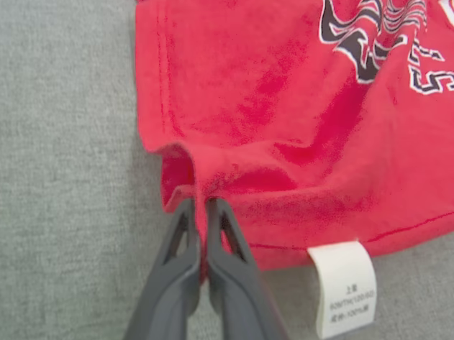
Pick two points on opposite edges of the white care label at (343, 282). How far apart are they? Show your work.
Actual span ≈ 2.8 cm
Endpoints: (340, 243), (349, 331)
Apparent span = √((349 - 340)² + (331 - 243)²) = 88 px
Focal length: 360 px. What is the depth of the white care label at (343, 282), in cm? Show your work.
Depth = focal length · actual span / apparent span = 360 · 2.8 / 88 = 11.5 cm
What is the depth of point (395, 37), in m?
0.244
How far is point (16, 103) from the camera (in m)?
0.149
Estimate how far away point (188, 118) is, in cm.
16.4
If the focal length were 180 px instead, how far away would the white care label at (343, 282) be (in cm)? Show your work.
Depth = focal length · actual span / apparent span = 180 · 2.8 / 88 = 5.7 cm
